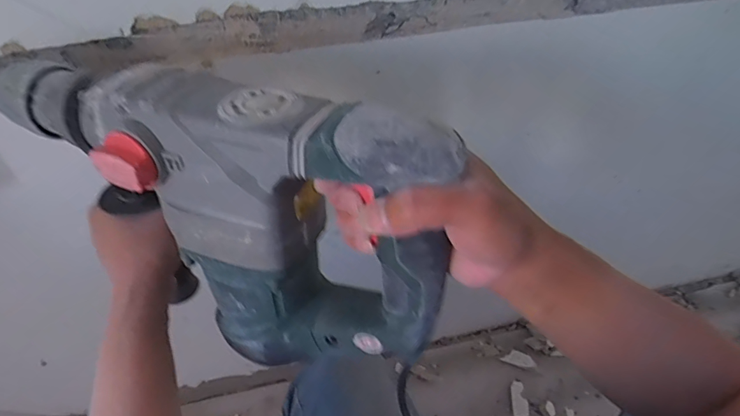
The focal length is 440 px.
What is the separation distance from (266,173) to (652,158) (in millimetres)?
1062

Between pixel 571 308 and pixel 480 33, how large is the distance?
31.9 cm

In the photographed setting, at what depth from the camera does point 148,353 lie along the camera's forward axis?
1.061 feet

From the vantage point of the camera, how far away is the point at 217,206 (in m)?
0.275

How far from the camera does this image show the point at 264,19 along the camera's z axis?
0.420 metres

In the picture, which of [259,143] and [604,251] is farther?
[604,251]

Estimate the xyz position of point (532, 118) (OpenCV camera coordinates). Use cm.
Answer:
(34.3, -19.1, 95.8)

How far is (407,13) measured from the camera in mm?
451

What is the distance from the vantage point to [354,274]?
14.66 inches

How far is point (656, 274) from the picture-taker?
1400 mm

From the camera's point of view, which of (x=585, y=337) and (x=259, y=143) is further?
(x=585, y=337)

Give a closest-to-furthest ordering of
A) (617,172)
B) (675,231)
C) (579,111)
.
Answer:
(579,111) → (617,172) → (675,231)

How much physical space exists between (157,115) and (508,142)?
0.957 metres

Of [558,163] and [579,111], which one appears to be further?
[558,163]

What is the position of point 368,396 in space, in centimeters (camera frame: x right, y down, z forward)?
(-0.3, 22.2, 52.4)

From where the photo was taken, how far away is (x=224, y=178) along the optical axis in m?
0.265

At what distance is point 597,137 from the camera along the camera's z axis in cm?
100.7

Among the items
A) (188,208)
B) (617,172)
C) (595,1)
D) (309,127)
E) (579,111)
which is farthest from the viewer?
(617,172)

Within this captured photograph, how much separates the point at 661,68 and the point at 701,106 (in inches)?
7.23

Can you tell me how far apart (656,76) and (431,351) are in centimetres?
66.1

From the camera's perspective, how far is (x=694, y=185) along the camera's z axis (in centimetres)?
109.0

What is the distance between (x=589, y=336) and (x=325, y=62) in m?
0.338

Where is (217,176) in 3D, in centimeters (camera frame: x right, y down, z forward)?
(-9.3, -1.9, 26.6)
